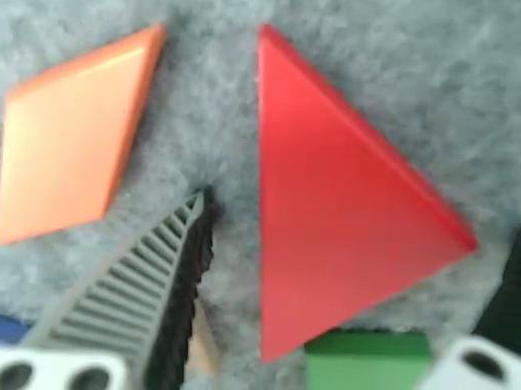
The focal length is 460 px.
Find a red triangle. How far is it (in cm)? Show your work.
Pixel: (326, 197)
Edge pixels: (260, 193), (437, 190)
Size in the image = sqrt((437 - 260)**2 + (193 - 190)**2) = 177 px
Physical size ~ 3.7 cm
Distance = focal length * physical size / size in the image = 460 * 3.7 / 177 = 9.6 cm
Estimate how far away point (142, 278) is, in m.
0.090
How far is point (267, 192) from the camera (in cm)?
9.6
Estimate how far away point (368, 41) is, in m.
0.086
